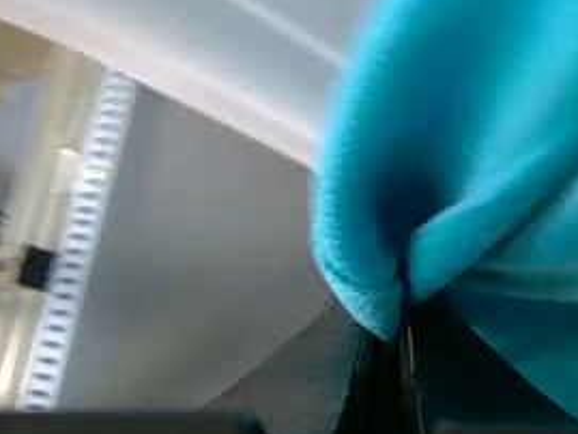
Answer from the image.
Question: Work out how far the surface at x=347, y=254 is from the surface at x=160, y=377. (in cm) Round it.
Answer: 47 cm

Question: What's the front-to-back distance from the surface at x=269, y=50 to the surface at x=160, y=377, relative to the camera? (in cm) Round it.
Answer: 41 cm

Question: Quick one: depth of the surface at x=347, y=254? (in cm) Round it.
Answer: 11 cm

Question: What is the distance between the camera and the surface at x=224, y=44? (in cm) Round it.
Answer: 15 cm

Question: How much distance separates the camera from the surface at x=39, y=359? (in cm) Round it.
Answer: 61 cm

